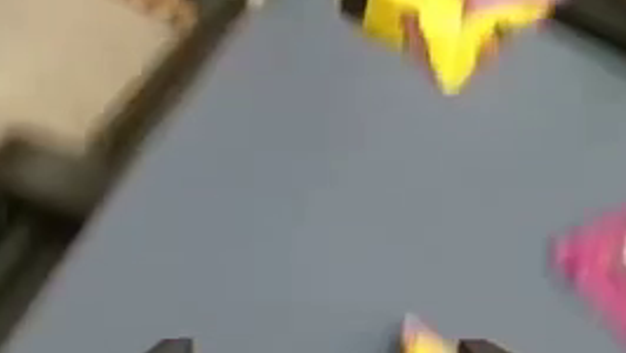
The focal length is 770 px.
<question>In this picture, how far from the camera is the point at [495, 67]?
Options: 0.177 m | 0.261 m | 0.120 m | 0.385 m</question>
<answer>0.385 m</answer>
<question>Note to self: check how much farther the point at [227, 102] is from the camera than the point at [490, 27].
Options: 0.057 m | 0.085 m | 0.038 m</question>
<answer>0.085 m</answer>
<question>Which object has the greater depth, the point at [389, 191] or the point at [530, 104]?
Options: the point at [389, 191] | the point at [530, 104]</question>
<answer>the point at [530, 104]</answer>
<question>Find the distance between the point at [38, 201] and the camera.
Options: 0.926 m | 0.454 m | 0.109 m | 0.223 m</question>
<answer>0.223 m</answer>
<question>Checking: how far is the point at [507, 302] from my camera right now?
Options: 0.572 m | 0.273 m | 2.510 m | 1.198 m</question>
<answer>0.273 m</answer>
